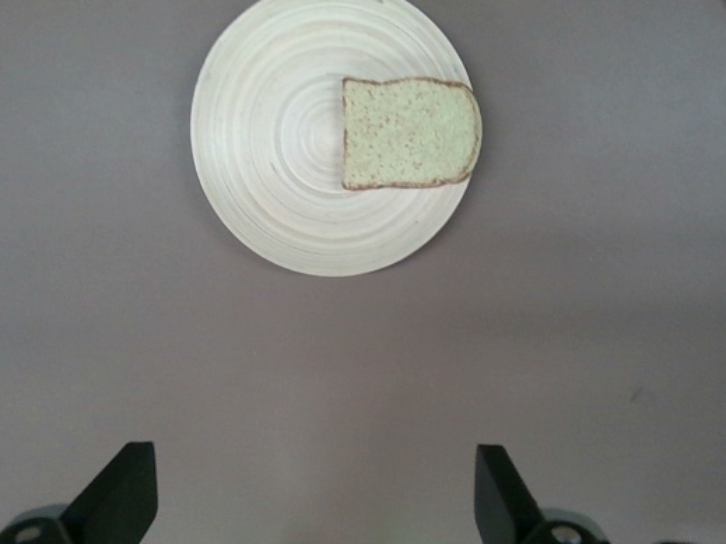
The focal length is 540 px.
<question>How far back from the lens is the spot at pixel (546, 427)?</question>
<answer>0.664 meters</answer>
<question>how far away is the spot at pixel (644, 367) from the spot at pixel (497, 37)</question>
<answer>0.416 meters</answer>
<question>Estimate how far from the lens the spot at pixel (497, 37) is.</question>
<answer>0.582 meters</answer>
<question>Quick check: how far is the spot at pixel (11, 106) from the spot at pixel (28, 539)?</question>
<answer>0.645 meters</answer>
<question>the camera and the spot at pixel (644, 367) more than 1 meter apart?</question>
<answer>no</answer>
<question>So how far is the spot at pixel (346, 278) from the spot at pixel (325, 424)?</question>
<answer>0.185 meters</answer>
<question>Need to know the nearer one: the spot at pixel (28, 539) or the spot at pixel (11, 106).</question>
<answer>the spot at pixel (28, 539)</answer>
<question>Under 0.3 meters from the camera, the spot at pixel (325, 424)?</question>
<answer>no</answer>
